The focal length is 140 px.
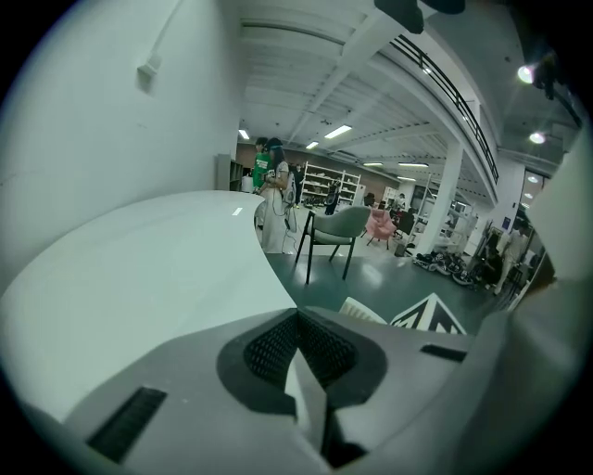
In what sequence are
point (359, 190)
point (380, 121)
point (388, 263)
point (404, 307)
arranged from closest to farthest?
1. point (404, 307)
2. point (388, 263)
3. point (380, 121)
4. point (359, 190)

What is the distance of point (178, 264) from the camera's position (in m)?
0.169

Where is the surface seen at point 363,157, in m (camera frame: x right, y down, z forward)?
(2.709, -3.239, 4.723)

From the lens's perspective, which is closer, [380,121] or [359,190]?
[380,121]

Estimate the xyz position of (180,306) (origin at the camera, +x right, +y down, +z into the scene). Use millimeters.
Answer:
(-122, 72, 116)

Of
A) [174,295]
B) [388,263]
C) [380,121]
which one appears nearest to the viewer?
[174,295]

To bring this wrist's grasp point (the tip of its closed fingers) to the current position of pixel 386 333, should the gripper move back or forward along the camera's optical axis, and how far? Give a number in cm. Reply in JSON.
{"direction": "back", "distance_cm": 5.7}

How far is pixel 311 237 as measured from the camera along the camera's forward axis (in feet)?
3.866

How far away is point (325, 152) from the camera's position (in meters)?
4.694

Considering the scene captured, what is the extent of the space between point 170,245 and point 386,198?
6271 millimetres

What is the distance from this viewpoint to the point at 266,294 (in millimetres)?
162

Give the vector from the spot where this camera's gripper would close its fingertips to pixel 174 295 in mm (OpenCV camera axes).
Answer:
(-146, 11, 15)

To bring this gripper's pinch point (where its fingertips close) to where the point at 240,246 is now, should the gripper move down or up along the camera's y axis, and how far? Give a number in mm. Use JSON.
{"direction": "up", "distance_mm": 41}

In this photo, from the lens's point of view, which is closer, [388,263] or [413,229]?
[388,263]

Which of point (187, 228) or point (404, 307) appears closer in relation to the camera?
point (187, 228)

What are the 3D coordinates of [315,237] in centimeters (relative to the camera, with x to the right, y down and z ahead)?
(17.6, -2.0, 118.2)

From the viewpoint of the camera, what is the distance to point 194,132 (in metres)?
0.700

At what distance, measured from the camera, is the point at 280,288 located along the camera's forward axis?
17.7cm

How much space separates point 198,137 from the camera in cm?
78.1

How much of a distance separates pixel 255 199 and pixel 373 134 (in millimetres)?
4415

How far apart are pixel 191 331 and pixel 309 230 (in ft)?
4.133

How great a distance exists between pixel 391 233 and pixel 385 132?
265.2cm

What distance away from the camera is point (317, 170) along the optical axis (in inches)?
192.55

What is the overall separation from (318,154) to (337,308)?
5.282 metres

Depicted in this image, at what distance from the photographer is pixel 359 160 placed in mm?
4677

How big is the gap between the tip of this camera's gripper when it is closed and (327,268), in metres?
1.544

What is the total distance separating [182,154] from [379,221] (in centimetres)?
387.0
